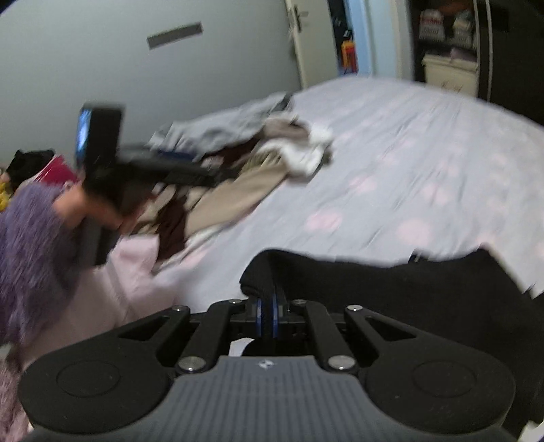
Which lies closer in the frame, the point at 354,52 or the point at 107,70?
the point at 107,70

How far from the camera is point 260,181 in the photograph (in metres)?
0.57

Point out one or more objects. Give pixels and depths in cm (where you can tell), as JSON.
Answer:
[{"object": "bed", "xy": [408, 153], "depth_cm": 62.7}, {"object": "black garment", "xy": [391, 289]}]

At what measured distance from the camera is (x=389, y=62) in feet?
8.77

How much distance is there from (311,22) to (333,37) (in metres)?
0.51

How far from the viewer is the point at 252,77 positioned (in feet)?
5.85

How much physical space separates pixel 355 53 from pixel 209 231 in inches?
155.76

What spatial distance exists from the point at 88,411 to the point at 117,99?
1.77 m

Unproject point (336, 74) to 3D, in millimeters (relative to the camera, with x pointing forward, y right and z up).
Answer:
(2377, 754, 1717)

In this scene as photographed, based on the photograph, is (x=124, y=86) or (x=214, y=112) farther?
(x=214, y=112)

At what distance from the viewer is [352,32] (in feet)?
9.79

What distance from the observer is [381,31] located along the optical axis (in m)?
2.42

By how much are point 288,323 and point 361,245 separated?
0.38 metres

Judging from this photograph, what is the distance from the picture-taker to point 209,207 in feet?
1.79

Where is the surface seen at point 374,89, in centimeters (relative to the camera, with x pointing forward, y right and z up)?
(115.3, 58.3, 76.5)

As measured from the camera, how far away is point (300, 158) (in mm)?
587

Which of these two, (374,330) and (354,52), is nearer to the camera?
(374,330)

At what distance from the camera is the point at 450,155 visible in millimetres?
594
